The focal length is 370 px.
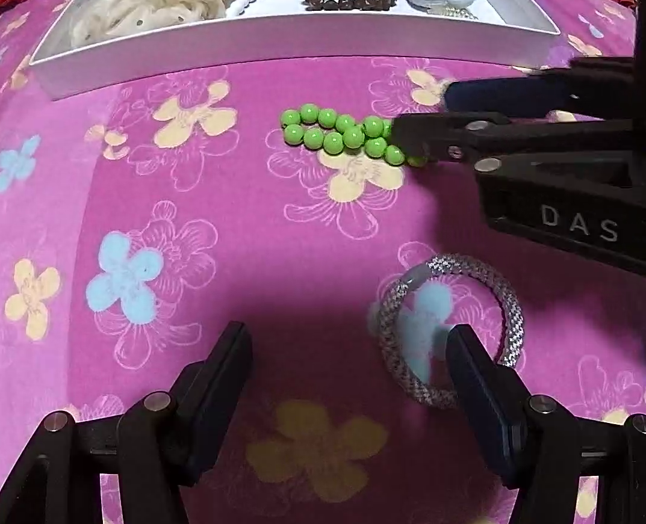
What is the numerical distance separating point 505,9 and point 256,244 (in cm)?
26.3

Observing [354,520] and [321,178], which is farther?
[321,178]

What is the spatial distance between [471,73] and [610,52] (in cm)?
19.2

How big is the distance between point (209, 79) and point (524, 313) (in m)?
0.193

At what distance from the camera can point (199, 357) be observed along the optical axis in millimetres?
124

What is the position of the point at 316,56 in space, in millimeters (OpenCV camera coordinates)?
(-5, -116, 186)

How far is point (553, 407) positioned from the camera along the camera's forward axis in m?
0.070

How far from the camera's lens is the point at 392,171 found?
6.15 inches

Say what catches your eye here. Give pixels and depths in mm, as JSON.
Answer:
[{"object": "pink floral bedcover", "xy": [171, 209], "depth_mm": 146}]

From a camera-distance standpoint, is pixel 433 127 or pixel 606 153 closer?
pixel 606 153

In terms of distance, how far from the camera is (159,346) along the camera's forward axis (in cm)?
12.5

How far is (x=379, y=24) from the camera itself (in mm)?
166

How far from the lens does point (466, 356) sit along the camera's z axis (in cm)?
9.7

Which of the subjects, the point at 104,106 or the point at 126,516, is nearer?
the point at 126,516

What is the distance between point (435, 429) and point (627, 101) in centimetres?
14.4

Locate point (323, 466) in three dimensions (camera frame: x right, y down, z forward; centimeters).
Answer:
(-0.1, 6.9, 11.1)

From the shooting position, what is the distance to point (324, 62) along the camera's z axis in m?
0.185

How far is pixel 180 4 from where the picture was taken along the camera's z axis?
175 millimetres
